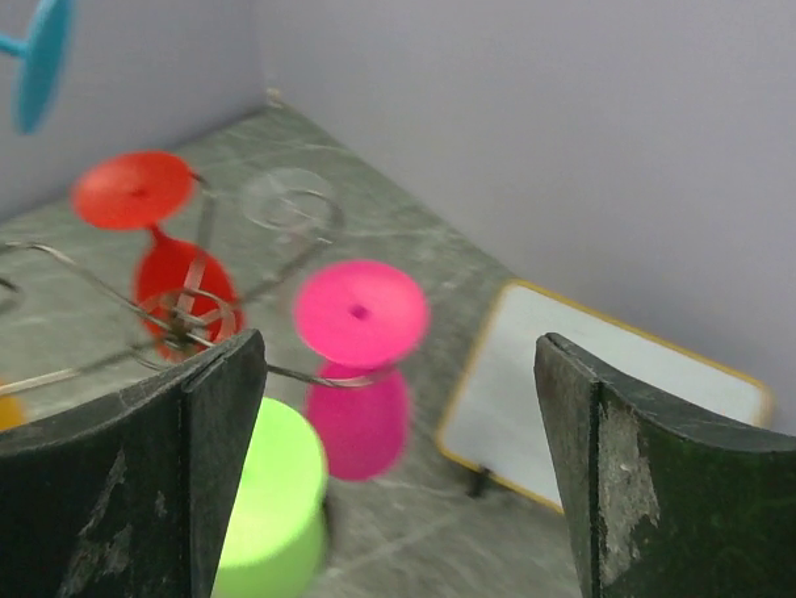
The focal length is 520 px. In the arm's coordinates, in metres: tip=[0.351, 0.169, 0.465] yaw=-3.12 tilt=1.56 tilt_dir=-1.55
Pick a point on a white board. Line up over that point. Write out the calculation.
White board: at (493, 426)
Spot straight below the gripper: (364, 586)
Gap right in the picture ≈ 0.129 m
Gap up in the picture ≈ 0.147 m
Picture right, in the arm's axes = (cos(yaw), sin(yaw)) = (cos(-3.12), sin(-3.12)) = (-1.000, -0.022)
Picture up, in the arm's axes = (-sin(yaw), cos(yaw)) = (0.022, -1.000)
Move = gap right * picture right + gap up * picture up = 0.129 * (-1.000, -0.022) + 0.147 * (0.022, -1.000) = (-0.126, -0.150) m
New position = tip + move = (0.351, 0.169) + (-0.126, -0.150) = (0.225, 0.019) m
Distance to move = sqrt((-0.126)^2 + (-0.150)^2) = 0.196 m
Lined up before moving (within 0.02 m)? 0.196 >= 0.02, so no
